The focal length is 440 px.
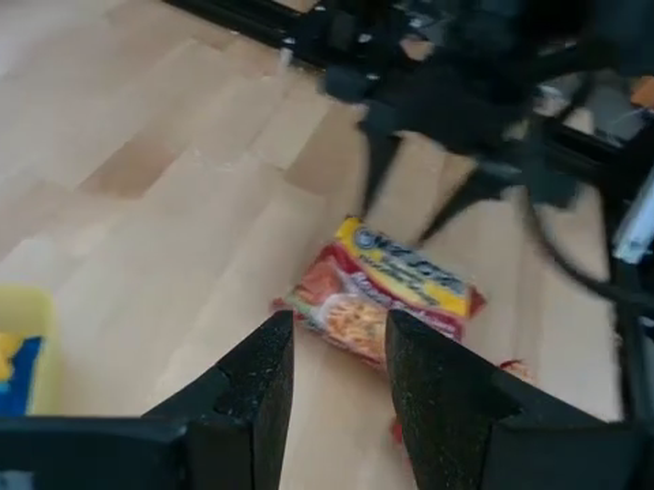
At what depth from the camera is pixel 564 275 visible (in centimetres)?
44.5

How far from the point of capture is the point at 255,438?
60 mm

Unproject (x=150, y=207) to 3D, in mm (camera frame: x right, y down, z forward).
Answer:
(-147, -31, 358)

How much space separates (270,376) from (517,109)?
0.219 meters

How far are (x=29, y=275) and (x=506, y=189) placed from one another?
0.330 m

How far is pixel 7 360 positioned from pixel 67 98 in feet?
0.916

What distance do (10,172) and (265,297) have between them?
0.762ft

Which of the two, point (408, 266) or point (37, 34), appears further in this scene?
point (37, 34)

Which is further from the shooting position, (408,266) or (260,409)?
(408,266)

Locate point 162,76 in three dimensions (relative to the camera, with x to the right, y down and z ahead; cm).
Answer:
(-17.6, -18.0, 46.1)

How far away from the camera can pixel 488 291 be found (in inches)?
15.91

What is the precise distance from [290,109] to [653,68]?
33.7 cm

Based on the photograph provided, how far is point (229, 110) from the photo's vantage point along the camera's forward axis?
1.500 feet

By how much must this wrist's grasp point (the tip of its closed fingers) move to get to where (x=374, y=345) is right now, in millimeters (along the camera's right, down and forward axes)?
(29, 49, 198)

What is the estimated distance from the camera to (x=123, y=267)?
12.58 inches

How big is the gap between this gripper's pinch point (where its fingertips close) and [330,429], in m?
0.210

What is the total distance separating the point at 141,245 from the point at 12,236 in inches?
3.58

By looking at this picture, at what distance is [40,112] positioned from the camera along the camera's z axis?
386 mm

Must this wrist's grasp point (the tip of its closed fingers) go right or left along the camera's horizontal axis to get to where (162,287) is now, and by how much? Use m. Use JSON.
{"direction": "left", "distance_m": 0.125}

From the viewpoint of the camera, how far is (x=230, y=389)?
0.065 m

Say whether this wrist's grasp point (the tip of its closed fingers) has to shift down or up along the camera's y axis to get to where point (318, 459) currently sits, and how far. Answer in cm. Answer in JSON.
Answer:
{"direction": "down", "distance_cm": 11.7}

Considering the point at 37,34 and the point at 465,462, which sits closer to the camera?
the point at 465,462

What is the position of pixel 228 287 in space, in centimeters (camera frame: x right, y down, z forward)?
(-7.6, 3.3, 33.4)

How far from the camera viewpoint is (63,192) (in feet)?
1.125

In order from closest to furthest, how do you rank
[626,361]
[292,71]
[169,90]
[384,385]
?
[384,385] < [626,361] < [169,90] < [292,71]

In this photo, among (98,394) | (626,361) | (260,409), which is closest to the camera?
(260,409)

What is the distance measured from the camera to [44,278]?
0.974 ft
